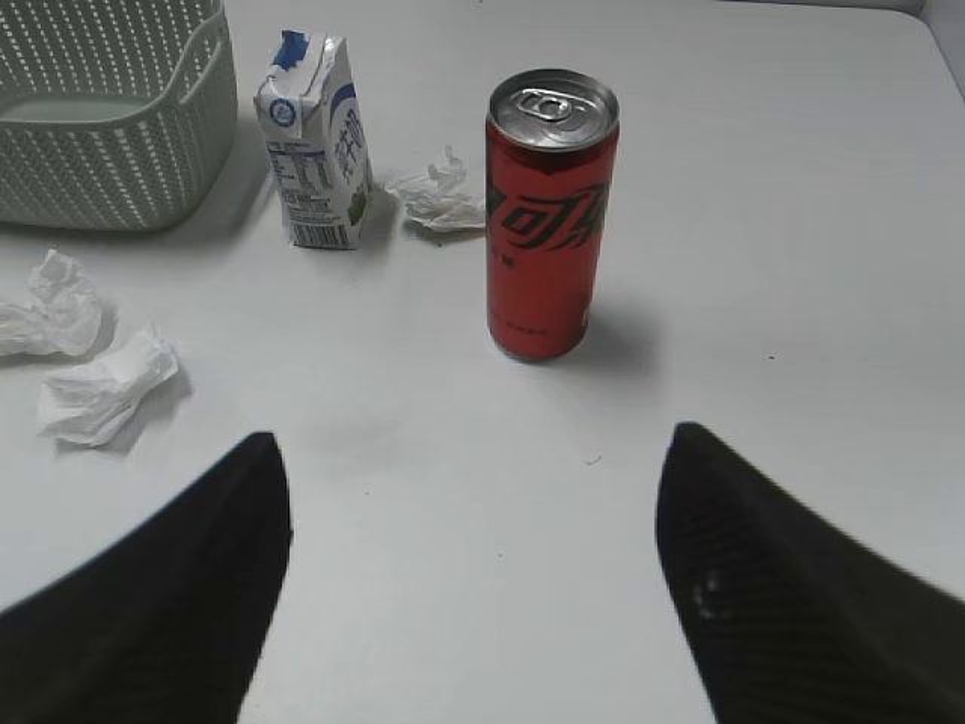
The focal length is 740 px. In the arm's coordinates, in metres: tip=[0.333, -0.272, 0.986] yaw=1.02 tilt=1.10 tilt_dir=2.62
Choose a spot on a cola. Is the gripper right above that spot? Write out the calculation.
Cola: pixel (548, 214)
Where the gripper would land: below the image
Gap right in the image: about 0.027 m
Gap up in the image: about 0.181 m
Image right, in the arm's axes = (cos(yaw), sin(yaw)) = (cos(1.02), sin(1.02)) = (0.523, 0.852)
Image up, in the arm's axes = (-sin(yaw), cos(yaw)) = (-0.852, 0.523)
Move = gap right * image right + gap up * image up = 0.027 * (0.523, 0.852) + 0.181 * (-0.852, 0.523) = (-0.140, 0.118) m
New position = tip + move = (0.333, -0.272) + (-0.140, 0.118) = (0.193, -0.154) m
Length of the move = sqrt((-0.140)^2 + 0.118^2) = 0.183 m
Lined up (within 0.02 m)? 0.183 >= 0.02, so no
